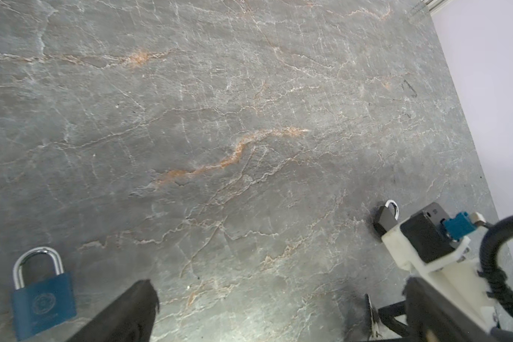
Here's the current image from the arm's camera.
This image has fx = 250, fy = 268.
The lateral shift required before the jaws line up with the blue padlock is 128 millimeters to the left.
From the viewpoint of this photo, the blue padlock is 139 millimeters away.
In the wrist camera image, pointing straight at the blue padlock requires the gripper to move down.
